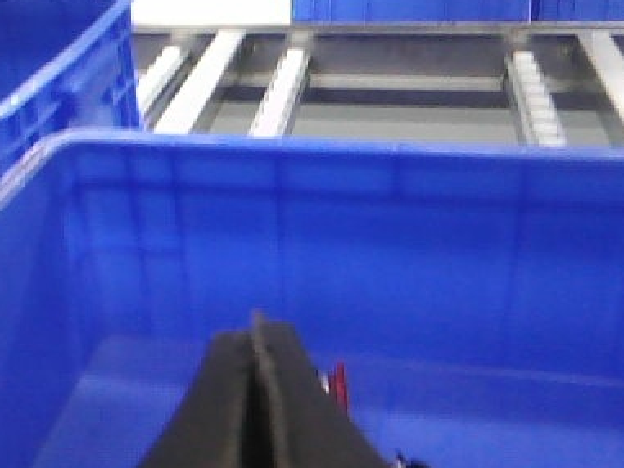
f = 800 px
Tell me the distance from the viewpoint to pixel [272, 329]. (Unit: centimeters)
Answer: About 11.3 cm from the camera.
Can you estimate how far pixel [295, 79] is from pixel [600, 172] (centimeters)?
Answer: Around 63.0 cm, point to point.
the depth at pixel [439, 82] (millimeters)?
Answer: Somewhere near 1121 mm.
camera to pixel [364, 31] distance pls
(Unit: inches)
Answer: Roughly 44.2 in from the viewpoint.
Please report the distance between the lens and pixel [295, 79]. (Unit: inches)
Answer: Somewhere near 40.9 in.
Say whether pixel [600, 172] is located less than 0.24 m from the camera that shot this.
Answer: no
